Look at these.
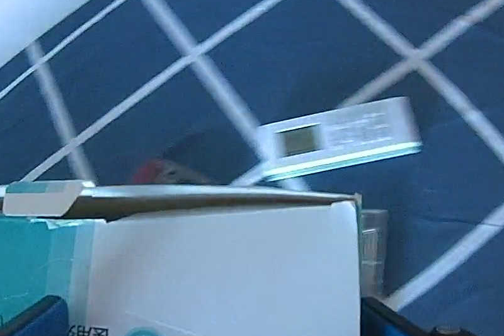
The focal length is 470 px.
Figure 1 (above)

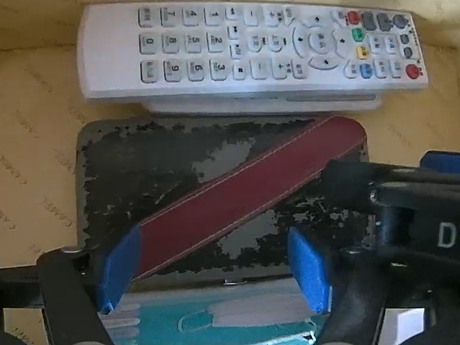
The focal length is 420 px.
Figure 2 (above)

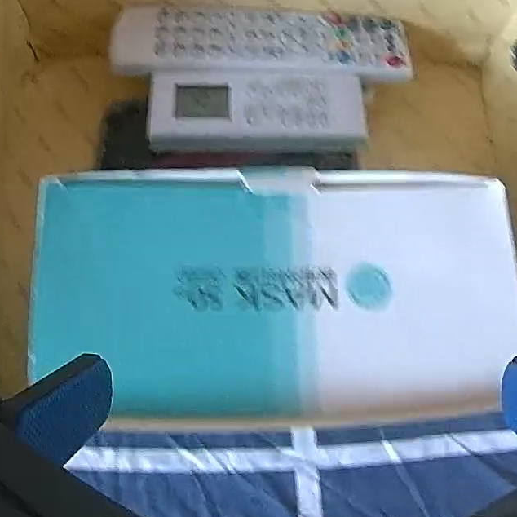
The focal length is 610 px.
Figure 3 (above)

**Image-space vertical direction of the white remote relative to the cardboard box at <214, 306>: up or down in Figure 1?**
up

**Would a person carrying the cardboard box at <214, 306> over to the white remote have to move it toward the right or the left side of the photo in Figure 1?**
right

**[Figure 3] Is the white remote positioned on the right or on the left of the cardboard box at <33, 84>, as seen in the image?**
right

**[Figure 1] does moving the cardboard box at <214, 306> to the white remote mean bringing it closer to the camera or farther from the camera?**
farther

